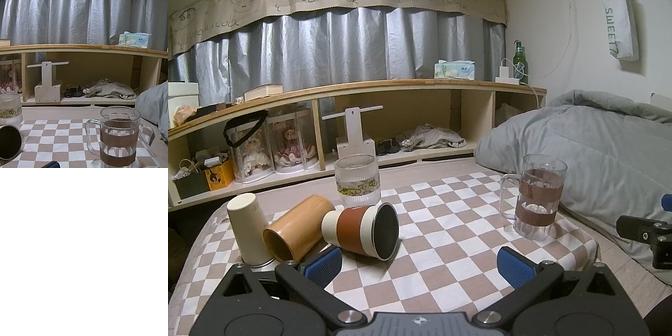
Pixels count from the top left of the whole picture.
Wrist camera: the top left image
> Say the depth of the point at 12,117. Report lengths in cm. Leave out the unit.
43.3
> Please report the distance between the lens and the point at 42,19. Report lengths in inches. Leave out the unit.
44.1
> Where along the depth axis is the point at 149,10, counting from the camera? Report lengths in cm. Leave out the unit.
110.3
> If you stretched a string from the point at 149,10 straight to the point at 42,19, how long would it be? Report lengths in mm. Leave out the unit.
712
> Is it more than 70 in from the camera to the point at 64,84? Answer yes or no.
No.
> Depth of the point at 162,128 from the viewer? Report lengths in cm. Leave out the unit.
59.2
